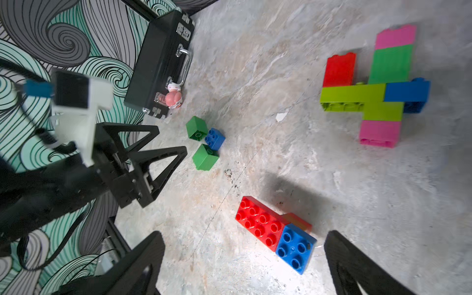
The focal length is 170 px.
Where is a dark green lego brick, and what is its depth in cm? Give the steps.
Location: (205, 157)
Edges: (197, 169), (211, 149)
Span in the image = √((211 − 197)² + (169 − 149)²) = 24 px
Physical span ≈ 4.6 cm
Distance from the camera = focal length × physical span / span in the image = 170 × 4.6 / 24 = 32.6 cm
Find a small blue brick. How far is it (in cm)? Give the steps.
Location: (215, 138)
Edges: (209, 146), (219, 131)
Span in the image = √((219 − 209)² + (146 − 131)²) = 18 px
Physical span ≈ 3.6 cm
Distance from the camera = focal length × physical span / span in the image = 170 × 3.6 / 18 = 34.0 cm
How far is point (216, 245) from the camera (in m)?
0.30
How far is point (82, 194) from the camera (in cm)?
19.2
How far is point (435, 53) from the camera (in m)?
0.19
